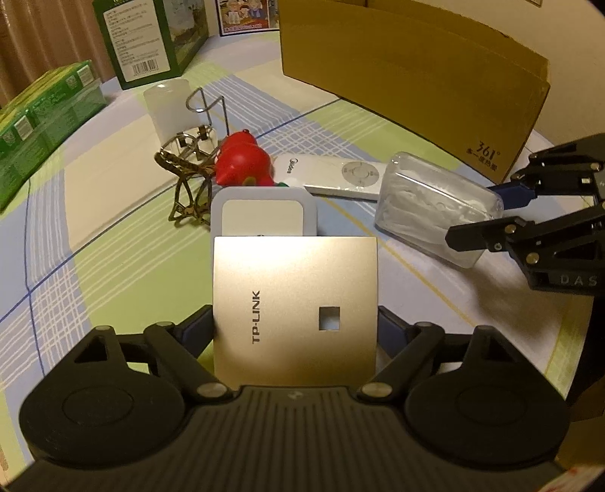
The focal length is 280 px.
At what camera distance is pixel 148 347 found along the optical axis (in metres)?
0.081

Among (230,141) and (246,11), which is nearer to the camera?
(230,141)

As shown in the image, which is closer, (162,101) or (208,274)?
(208,274)

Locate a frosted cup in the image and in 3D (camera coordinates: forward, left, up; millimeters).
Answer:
(166, 110), at (243, 130, 132)

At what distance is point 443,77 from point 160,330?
0.297 meters

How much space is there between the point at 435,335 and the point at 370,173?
17.2 centimetres

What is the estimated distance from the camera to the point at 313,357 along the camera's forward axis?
13.3 cm

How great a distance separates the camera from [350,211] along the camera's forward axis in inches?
8.97

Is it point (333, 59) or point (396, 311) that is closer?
point (396, 311)

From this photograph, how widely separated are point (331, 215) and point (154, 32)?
1.378 feet

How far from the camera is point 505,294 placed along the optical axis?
0.178 m

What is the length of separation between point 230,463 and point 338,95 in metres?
0.384

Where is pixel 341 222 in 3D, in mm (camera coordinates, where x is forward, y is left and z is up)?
(222, -37, 14)

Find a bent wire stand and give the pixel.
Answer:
(193, 170)

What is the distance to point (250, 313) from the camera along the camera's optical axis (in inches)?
5.47

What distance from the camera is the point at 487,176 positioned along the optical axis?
0.247m

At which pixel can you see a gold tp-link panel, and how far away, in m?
[295,307], 0.138 m

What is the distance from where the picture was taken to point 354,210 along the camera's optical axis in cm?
22.8

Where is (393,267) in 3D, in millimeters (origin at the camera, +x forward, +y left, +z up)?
(197, -71, -20)

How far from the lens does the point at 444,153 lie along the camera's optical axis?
0.890 feet
